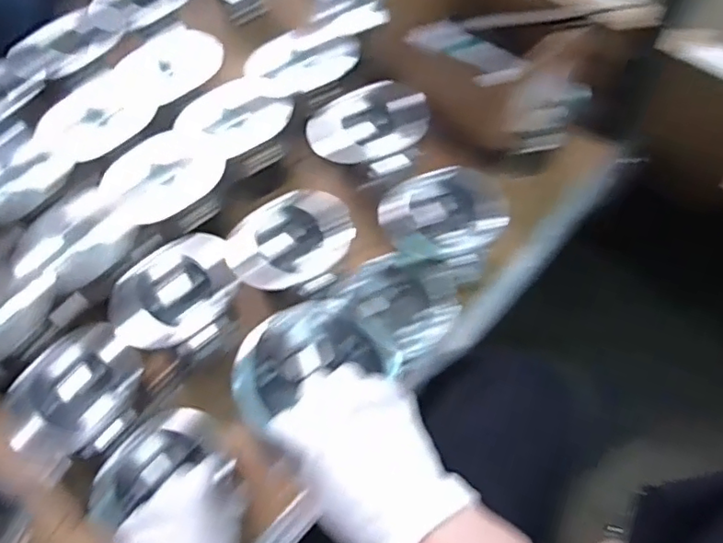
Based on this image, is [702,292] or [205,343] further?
[702,292]

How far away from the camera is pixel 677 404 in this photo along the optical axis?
0.81m

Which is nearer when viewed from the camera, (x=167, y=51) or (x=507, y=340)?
(x=167, y=51)

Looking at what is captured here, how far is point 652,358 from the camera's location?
841 mm

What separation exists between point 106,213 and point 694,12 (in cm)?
131.4

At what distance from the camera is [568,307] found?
896mm

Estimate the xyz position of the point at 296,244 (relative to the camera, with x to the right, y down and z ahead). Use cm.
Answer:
(-7.6, -3.2, 67.6)

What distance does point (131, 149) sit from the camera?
0.70m

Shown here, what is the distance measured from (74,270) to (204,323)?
0.16m

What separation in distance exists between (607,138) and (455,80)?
21.1cm

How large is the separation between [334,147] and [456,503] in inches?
19.42

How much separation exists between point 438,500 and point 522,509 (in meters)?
0.24

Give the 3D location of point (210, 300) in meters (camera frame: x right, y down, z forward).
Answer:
(-0.158, 0.030, 0.604)

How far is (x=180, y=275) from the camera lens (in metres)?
0.66

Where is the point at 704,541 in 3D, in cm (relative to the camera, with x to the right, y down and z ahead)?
(28.3, 22.3, 47.8)

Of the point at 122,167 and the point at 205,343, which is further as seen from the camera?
the point at 122,167

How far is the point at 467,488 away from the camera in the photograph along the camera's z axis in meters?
0.35

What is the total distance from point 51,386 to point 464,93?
22.86 inches

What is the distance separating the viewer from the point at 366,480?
346mm

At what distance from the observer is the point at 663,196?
83.0 centimetres

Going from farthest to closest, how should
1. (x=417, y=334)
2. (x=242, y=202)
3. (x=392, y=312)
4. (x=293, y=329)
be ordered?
(x=242, y=202)
(x=392, y=312)
(x=417, y=334)
(x=293, y=329)

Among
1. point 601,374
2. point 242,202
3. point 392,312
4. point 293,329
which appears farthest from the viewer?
point 601,374

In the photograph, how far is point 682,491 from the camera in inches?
19.99
